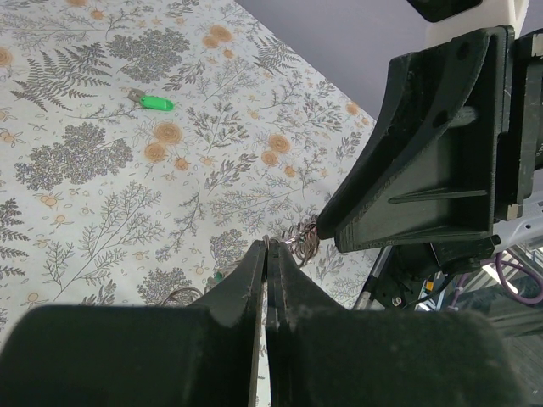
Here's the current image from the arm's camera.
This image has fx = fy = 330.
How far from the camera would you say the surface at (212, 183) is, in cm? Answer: 47.1 cm
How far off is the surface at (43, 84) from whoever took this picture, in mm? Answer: 437 mm
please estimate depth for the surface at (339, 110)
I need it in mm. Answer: 672 mm
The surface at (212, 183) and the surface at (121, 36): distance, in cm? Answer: 29.7 cm
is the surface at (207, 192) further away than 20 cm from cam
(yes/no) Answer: yes
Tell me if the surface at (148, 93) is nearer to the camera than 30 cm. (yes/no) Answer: no
